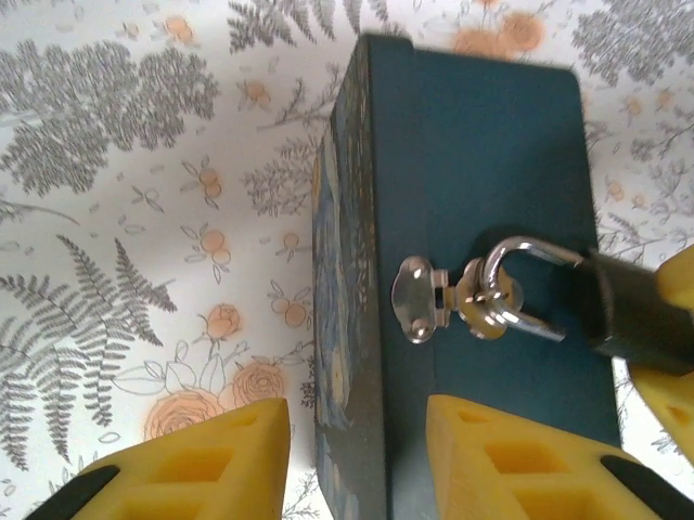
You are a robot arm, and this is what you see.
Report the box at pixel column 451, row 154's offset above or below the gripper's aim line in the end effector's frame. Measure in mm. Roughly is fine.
up by 45 millimetres
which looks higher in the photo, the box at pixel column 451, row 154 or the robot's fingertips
the box at pixel column 451, row 154
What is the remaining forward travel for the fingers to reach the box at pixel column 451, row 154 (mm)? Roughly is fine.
61 millimetres
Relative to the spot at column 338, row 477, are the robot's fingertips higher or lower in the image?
higher
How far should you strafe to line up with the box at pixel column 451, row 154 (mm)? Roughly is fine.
right by 29 millimetres
